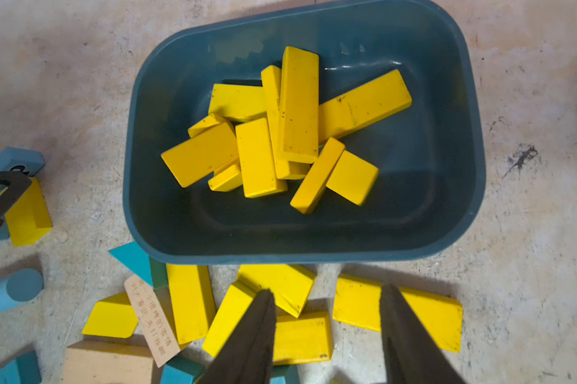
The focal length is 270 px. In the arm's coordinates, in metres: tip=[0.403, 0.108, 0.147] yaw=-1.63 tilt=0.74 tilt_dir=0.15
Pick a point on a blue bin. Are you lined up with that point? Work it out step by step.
Blue bin: pixel (145, 191)
Spot straight below the gripper: (354, 266)
Error right in the picture ≈ -0.153 m
Error up in the picture ≈ 0.052 m
Picture right, in the arm's axes = (cos(yaw), sin(yaw)) = (cos(-1.63), sin(-1.63)) = (-0.059, -0.998)
Picture up, in the arm's axes = (-sin(yaw), cos(yaw)) = (0.998, -0.059)
Move = error right × picture right + error up × picture up = -0.153 × (-0.059, -0.998) + 0.052 × (0.998, -0.059) = (0.061, 0.150) m
New position = tip + move = (0.403, 0.108) + (0.061, 0.150) = (0.464, 0.258) m
Length of the move = √(0.061² + 0.150²) = 0.162 m
Lined up (within 0.02 m)? 0.162 ≥ 0.02, so no
